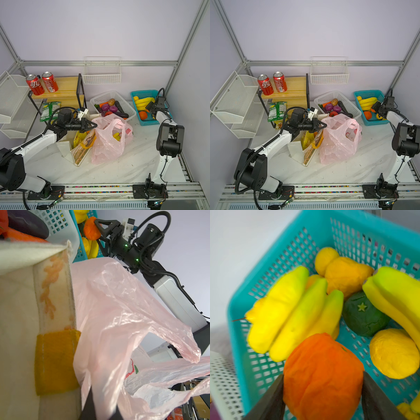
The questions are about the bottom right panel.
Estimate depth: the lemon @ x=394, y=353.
13.1 cm.
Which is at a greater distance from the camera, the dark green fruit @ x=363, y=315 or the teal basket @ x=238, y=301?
The teal basket.
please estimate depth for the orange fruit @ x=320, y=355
8.6 cm.
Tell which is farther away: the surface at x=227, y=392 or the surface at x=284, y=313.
The surface at x=227, y=392.
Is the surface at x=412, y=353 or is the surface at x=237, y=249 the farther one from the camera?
The surface at x=237, y=249.
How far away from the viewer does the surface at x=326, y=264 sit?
21.3 cm.
